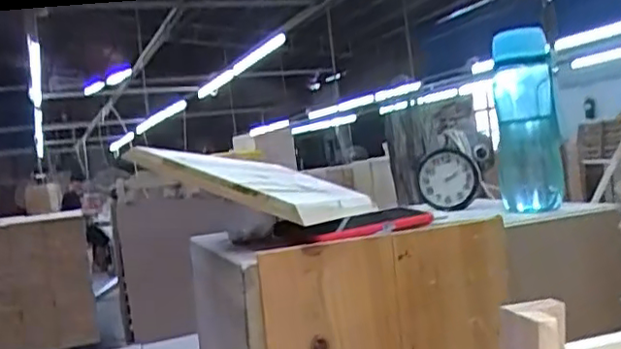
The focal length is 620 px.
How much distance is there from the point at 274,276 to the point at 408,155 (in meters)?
1.48

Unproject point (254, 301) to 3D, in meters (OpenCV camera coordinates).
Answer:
(-0.055, 0.125, 0.614)

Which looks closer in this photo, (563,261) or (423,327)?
(423,327)

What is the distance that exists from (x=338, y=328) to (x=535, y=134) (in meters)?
0.36

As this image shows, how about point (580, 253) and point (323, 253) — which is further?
point (580, 253)

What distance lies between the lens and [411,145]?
200.8 cm

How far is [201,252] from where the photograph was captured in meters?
0.85

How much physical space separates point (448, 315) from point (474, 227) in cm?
10.0

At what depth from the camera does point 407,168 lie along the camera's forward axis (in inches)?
80.40

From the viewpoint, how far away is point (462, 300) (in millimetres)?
667

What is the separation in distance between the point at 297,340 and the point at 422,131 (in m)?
1.51

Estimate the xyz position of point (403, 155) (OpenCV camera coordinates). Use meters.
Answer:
(0.300, -0.061, 2.014)

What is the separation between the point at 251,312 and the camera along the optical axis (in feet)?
2.01

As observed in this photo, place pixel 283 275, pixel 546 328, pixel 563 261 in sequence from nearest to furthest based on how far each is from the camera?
pixel 546 328 < pixel 283 275 < pixel 563 261

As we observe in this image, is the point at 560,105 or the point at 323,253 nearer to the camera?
the point at 323,253

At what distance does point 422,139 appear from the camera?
2.04 m

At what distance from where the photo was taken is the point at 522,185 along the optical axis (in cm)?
78.8

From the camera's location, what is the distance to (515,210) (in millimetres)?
792

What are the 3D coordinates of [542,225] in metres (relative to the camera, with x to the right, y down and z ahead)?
(0.273, 0.060, 0.730)

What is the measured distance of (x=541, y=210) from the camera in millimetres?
771

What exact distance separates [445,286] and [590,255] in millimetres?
217

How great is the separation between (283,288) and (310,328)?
5.1 centimetres

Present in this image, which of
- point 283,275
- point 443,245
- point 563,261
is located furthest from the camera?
point 563,261
